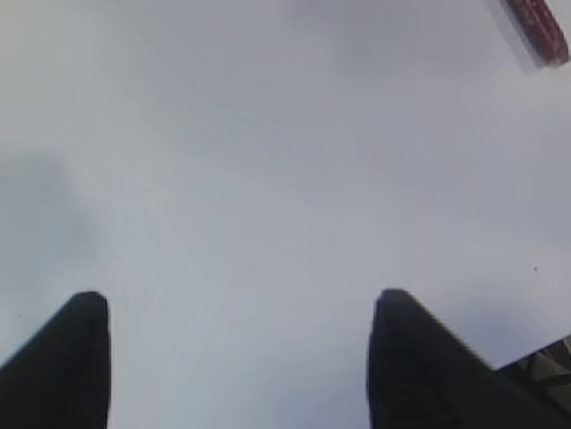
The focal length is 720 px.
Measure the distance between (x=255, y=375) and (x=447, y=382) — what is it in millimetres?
247

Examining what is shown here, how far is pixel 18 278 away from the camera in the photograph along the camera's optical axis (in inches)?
12.31

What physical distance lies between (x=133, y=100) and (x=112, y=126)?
0.016m

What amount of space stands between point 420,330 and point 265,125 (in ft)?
0.788

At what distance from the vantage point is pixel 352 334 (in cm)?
34.2

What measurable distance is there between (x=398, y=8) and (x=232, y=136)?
10.6 centimetres

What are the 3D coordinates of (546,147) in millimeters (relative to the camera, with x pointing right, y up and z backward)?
(127, 34, -365)

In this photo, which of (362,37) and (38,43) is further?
(362,37)

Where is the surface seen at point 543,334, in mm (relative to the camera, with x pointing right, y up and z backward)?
(121, -56, -360)

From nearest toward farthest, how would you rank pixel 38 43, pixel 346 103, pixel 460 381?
pixel 460 381 → pixel 38 43 → pixel 346 103

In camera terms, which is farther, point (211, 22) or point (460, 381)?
point (211, 22)

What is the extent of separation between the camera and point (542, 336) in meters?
0.360

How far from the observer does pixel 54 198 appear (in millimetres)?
317

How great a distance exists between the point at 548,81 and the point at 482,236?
85mm

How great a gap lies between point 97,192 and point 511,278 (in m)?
0.199

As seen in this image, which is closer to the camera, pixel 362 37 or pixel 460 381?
pixel 460 381

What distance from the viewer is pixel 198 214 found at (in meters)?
0.329

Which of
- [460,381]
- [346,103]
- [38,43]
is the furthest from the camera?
[346,103]

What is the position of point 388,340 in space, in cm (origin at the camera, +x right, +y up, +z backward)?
(1.5, -1.9, -11.1)

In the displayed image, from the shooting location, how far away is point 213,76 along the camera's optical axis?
1.093 ft

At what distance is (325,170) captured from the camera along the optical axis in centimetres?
34.2

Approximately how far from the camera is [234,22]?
336 millimetres

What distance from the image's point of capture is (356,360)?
342 mm
